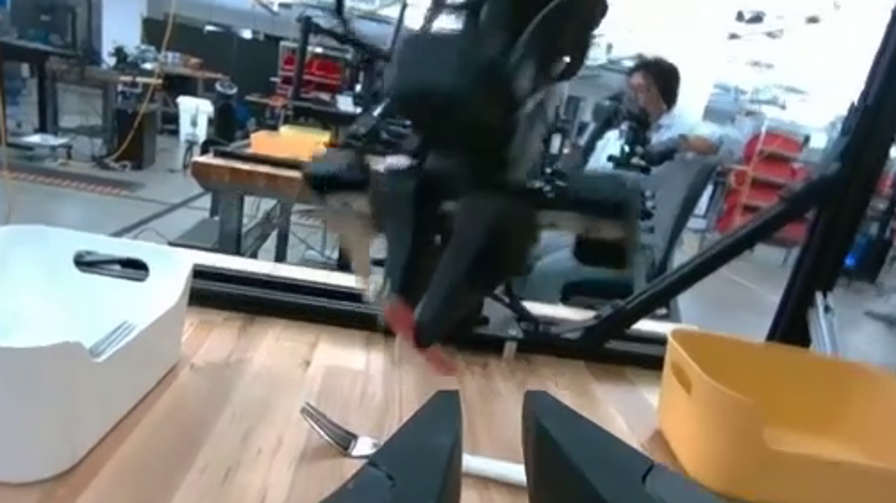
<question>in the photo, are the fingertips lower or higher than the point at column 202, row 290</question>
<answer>lower</answer>
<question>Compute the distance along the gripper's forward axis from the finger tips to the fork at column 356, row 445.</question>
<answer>23.2 centimeters</answer>
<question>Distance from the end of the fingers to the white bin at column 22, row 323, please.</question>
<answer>45.0 centimeters</answer>
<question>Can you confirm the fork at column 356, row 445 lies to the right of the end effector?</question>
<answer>no</answer>
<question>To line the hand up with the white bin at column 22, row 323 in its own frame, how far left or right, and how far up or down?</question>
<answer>left by 32.3 centimeters, down by 9.4 centimeters</answer>
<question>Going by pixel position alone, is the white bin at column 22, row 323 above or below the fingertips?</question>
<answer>above</answer>
